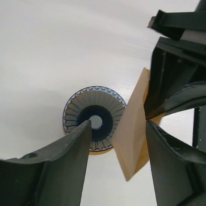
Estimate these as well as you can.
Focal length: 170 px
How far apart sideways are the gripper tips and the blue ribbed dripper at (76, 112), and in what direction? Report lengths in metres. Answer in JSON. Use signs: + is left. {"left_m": 0.067}
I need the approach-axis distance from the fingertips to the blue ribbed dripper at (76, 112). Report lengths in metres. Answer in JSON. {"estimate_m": 0.079}
